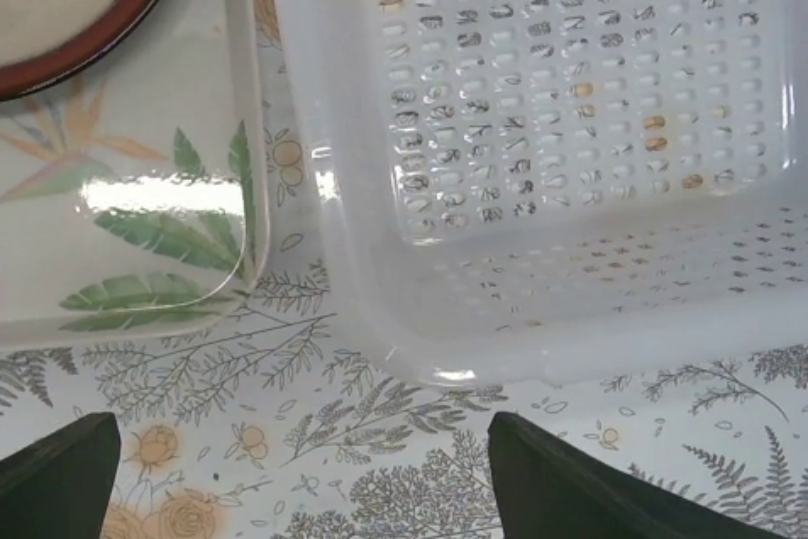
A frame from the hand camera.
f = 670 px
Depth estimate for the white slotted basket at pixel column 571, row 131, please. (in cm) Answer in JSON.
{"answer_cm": 30.6}
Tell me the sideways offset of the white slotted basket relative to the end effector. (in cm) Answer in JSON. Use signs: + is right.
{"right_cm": 12.3}
